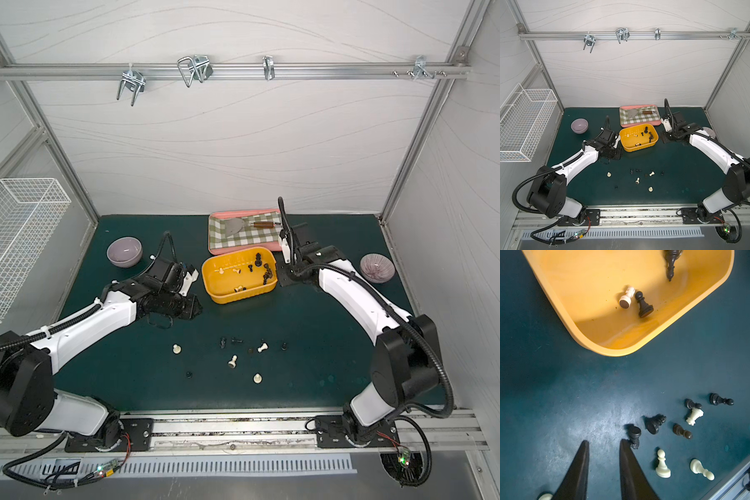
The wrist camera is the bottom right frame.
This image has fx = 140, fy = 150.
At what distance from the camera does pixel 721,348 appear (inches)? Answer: 11.9 in
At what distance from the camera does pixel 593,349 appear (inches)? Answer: 4.5 in
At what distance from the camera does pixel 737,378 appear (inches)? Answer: 13.0 in
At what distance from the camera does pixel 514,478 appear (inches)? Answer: 5.6 in
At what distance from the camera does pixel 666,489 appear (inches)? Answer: 9.7 in
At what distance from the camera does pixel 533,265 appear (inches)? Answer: 3.6 in
